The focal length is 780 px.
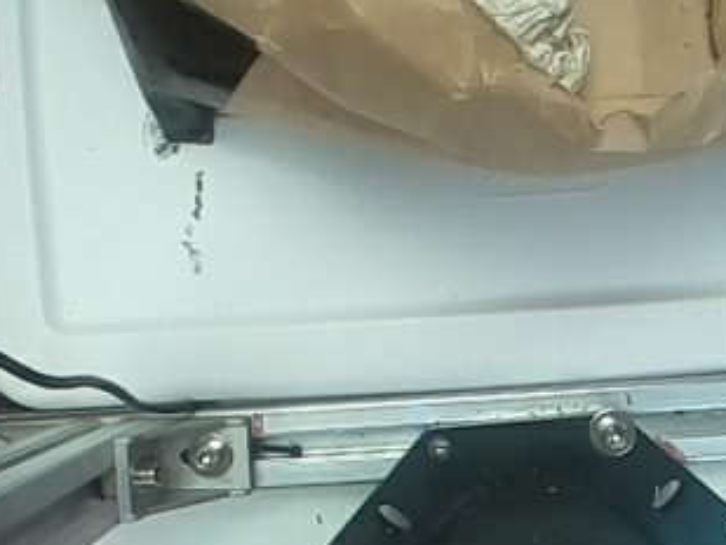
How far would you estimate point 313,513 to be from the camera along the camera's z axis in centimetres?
28.0

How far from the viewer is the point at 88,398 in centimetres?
28.3

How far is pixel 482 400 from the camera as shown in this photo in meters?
0.263

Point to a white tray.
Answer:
(581,259)

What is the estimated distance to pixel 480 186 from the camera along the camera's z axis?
0.265 metres

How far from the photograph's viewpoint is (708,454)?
0.834 ft
